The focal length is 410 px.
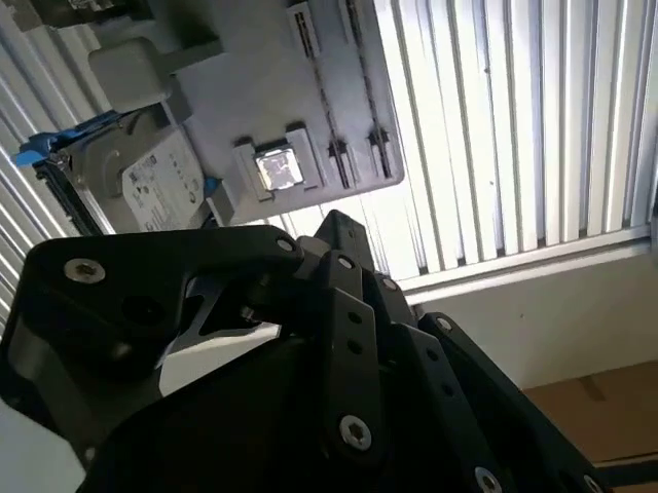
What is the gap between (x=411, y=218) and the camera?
0.393 metres

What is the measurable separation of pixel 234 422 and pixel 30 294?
3.9 centimetres

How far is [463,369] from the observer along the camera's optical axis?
0.103 m

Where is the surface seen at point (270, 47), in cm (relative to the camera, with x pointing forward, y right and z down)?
(30.8, -4.4, -15.1)

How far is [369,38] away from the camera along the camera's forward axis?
30.3 cm

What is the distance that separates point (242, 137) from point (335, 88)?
88 millimetres

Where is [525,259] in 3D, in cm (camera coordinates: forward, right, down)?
(41.2, 20.1, 1.4)

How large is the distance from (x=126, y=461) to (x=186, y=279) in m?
0.037

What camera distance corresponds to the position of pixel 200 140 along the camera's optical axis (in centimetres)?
34.6

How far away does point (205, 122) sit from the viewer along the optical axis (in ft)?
1.111

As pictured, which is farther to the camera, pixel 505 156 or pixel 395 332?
pixel 505 156

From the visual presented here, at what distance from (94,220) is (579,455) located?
236 mm

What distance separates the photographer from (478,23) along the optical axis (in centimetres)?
30.4

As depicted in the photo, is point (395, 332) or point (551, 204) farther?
point (551, 204)

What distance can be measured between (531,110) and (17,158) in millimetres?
357

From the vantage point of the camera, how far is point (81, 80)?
13.00 inches

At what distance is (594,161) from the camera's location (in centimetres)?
36.0

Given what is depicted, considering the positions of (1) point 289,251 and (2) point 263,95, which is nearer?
(1) point 289,251

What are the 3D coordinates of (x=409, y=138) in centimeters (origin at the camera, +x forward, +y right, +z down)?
(35.1, 7.0, -9.3)

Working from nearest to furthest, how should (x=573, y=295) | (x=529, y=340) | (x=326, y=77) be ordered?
1. (x=326, y=77)
2. (x=573, y=295)
3. (x=529, y=340)

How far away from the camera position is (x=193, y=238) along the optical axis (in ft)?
0.308

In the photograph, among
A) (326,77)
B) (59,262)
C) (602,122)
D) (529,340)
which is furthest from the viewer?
(529,340)
